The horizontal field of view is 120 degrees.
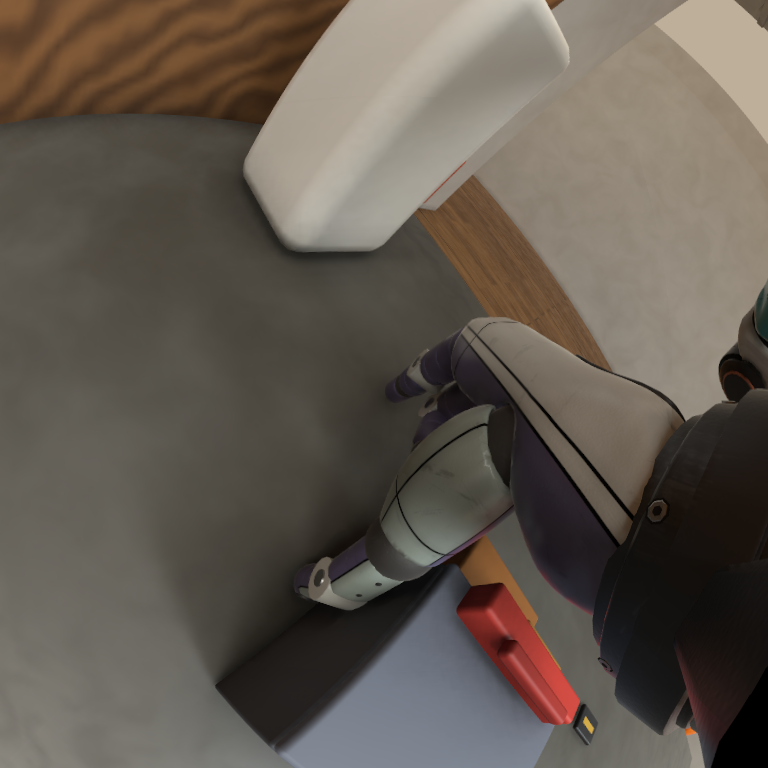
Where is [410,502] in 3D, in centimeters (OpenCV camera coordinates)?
(0.7, 2.9, 8.8)

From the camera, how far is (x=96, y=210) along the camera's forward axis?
0.145 metres

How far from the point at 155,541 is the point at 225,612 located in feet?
0.124

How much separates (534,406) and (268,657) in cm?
12.2

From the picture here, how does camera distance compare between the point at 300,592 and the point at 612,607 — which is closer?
the point at 612,607

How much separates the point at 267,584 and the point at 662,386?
497.8cm

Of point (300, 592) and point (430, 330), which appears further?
point (430, 330)

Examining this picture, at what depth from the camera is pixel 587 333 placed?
12.907 ft

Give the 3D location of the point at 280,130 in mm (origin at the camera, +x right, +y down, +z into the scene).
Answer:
(-64, -158, 184)

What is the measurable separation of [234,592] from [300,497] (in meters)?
0.053

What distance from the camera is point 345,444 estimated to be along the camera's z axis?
186 mm

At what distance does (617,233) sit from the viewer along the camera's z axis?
11.400ft

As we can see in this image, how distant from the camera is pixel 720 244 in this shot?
2703mm

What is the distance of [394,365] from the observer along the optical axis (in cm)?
23.9

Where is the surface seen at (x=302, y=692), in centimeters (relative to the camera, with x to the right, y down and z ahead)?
(-2.2, 8.3, 7.2)

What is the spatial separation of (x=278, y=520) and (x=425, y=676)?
8.9 centimetres

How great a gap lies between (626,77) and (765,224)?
7.751 ft

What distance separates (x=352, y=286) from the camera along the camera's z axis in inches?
9.90

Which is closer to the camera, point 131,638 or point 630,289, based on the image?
point 131,638

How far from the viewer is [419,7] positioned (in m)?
0.108

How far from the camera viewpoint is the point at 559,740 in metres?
0.162

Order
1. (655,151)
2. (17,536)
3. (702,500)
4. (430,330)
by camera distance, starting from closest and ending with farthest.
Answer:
1. (702,500)
2. (17,536)
3. (430,330)
4. (655,151)

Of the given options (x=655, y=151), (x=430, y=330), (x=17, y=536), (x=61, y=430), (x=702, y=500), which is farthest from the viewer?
(x=655, y=151)
